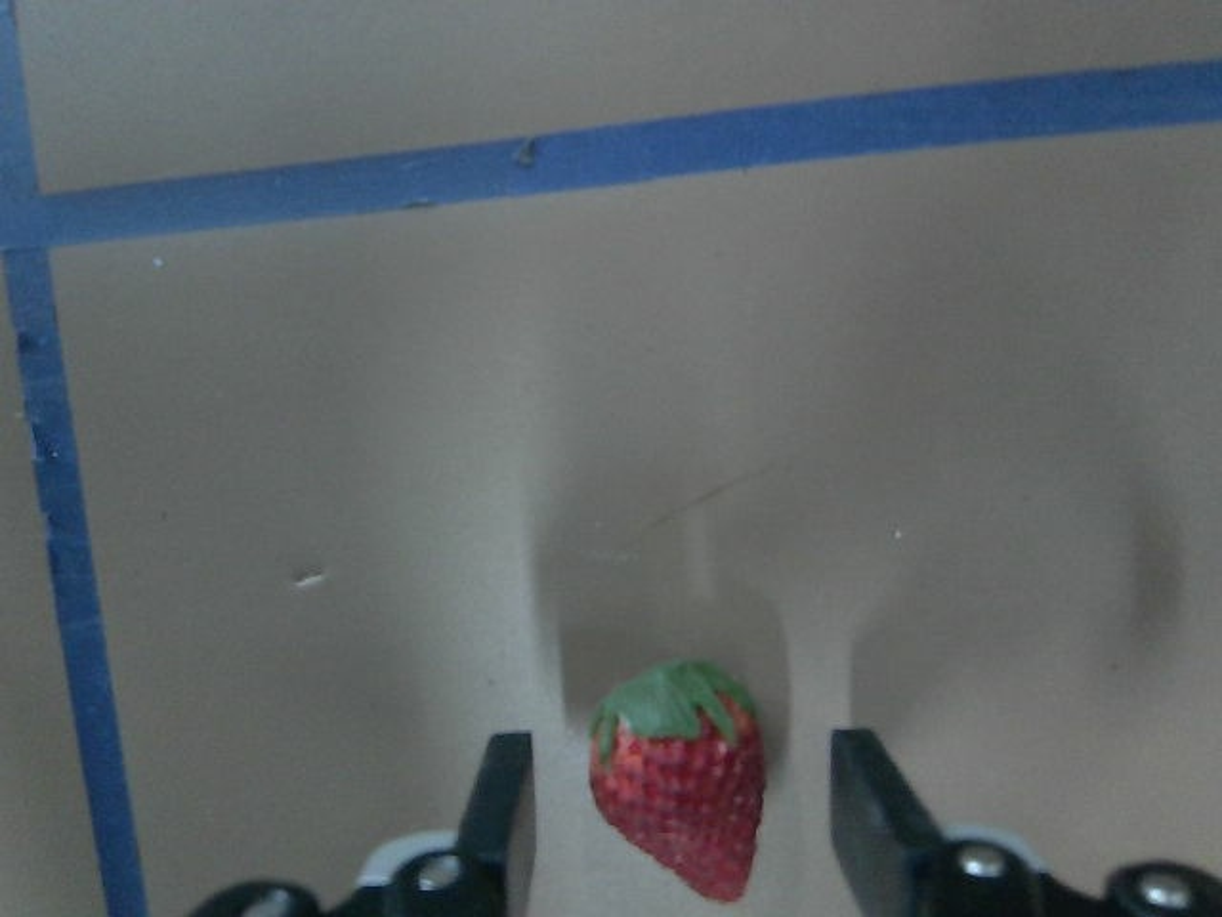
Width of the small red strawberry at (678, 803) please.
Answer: roughly 31 mm
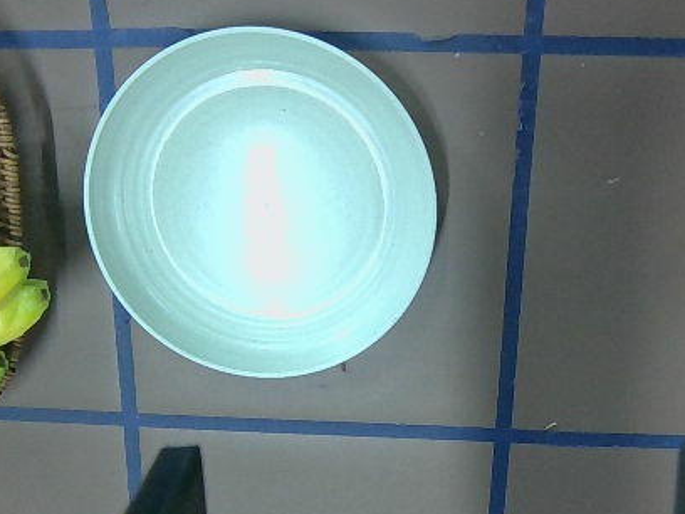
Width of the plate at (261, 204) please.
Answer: roughly 196 mm
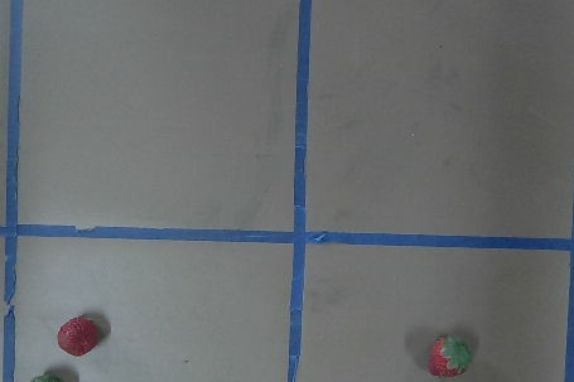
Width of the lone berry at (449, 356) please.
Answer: roughly 35 mm
